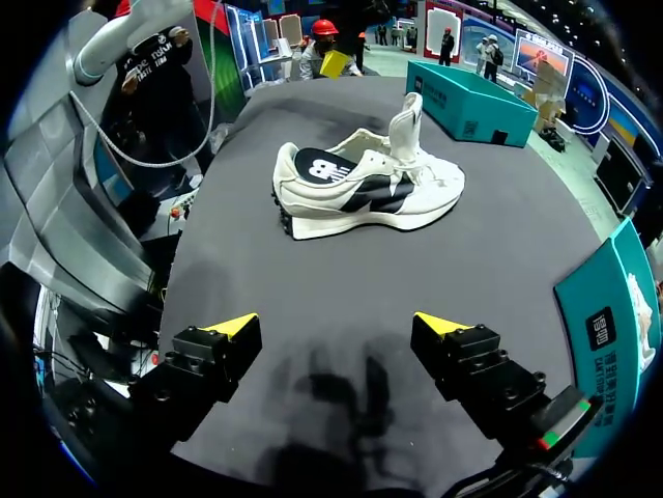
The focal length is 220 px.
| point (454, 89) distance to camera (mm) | 382 |
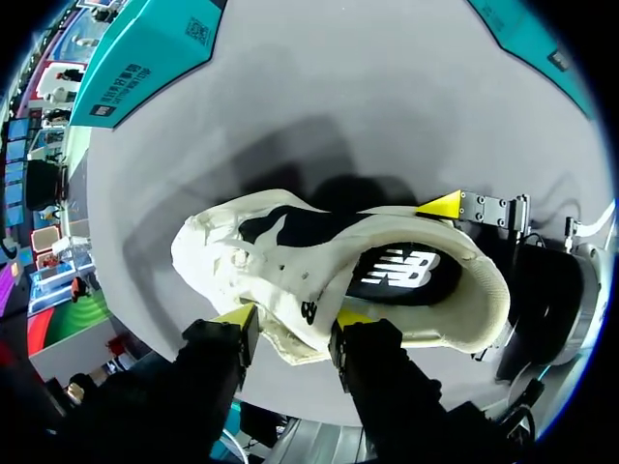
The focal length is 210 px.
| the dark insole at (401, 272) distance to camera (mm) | 136 |
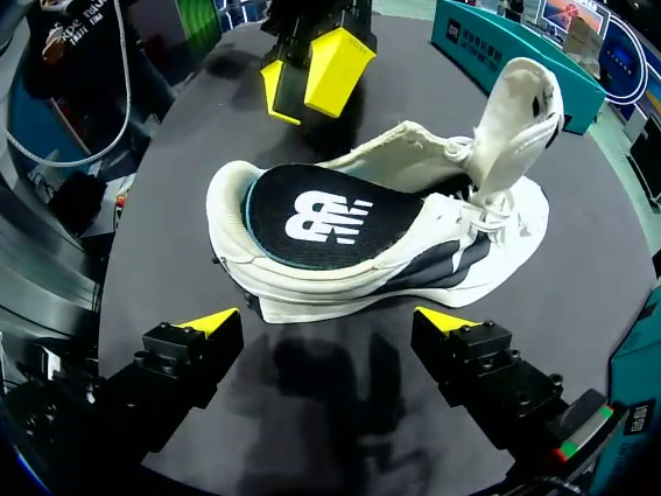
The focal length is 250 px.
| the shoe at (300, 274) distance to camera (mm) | 121 |
